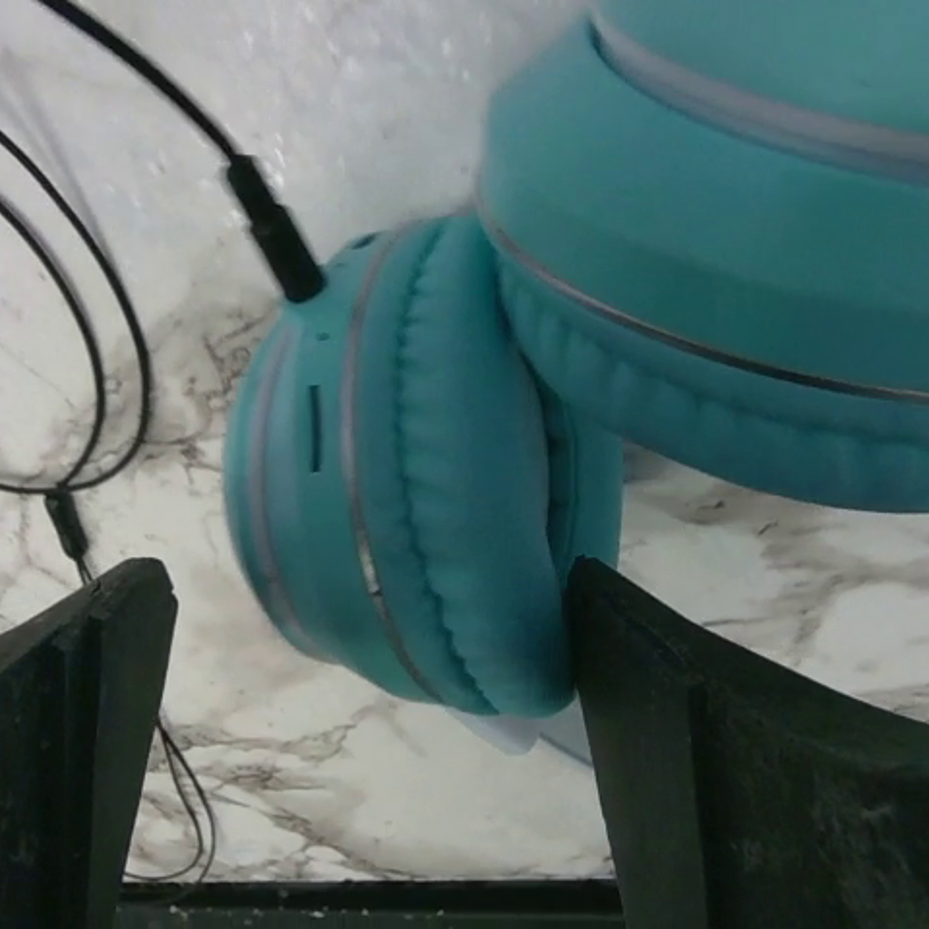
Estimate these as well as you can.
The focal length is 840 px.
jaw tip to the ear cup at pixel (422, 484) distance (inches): 1.6
